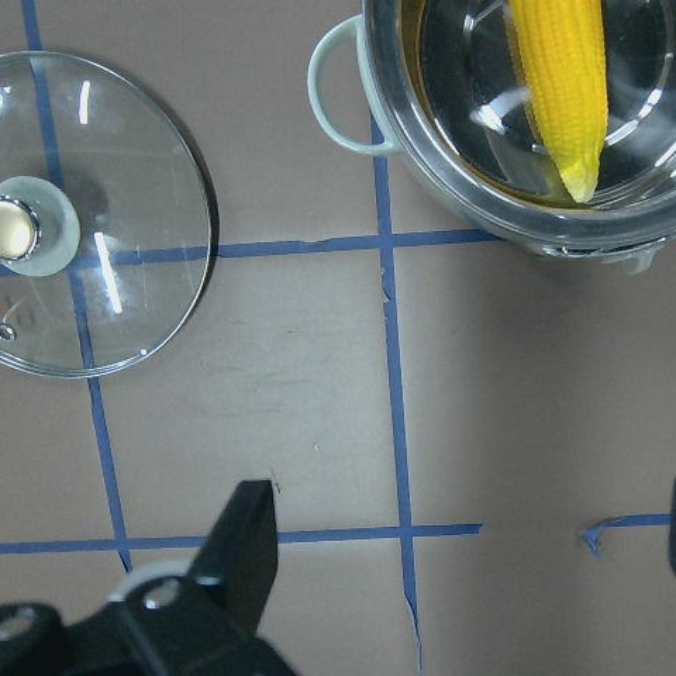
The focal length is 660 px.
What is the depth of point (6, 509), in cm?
55.0
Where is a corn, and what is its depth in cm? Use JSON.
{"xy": [558, 34], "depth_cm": 37.0}
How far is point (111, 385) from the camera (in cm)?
52.4
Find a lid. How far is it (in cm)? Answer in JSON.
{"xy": [89, 231], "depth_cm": 49.5}
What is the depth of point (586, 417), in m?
0.520
